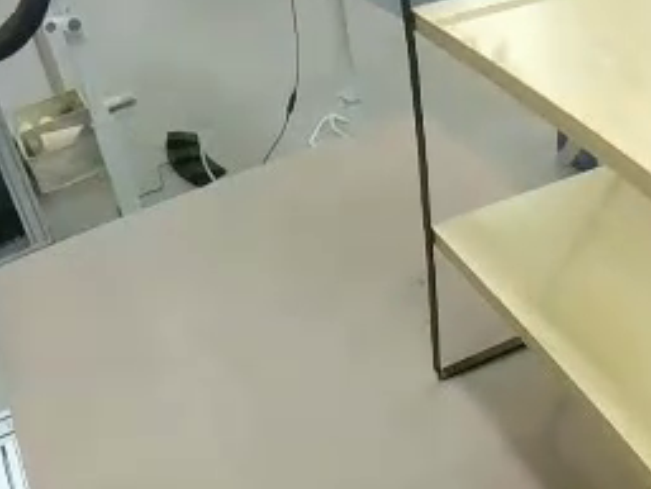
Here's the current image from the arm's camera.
1. What is the distance between the camera and the point at 495,348? Use a full sentence.
The depth of the point at 495,348 is 82.2 centimetres.
2. What's the distance from my viewpoint to the point at 160,254? Use a full sentence.
The point at 160,254 has a depth from the camera of 102.1 centimetres.
3. From the point at 272,82, how far is the point at 160,254? Use a full sentence.
The estimated distance from the point at 160,254 to the point at 272,82 is 226.8 centimetres.
4. What's the distance to the point at 272,82 from the camera position? Use a full sentence.
Looking through the camera, the point at 272,82 is about 321.2 centimetres away.
5. Has the point at 272,447 got more than 50 centimetres of space between it and the camera? Yes or no?
Yes.
